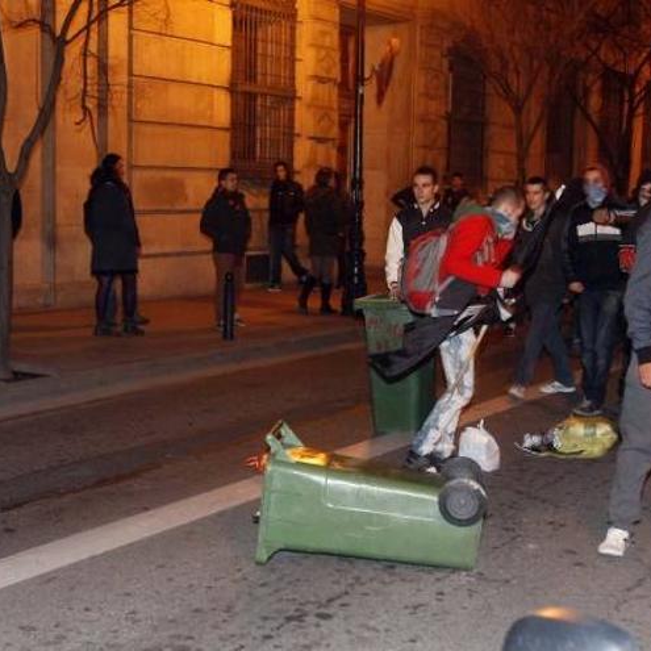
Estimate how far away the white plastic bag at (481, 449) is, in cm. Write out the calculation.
Edge pixels: (482, 419), (482, 471)
Actual span ≈ 31.9 cm
Apparent span = 471 − 419 = 52 px
Focal length ≈ 1260 px
Depth = focal length × actual span ÷ apparent span = 1260 × 31.9 ÷ 52 = 773.0 cm
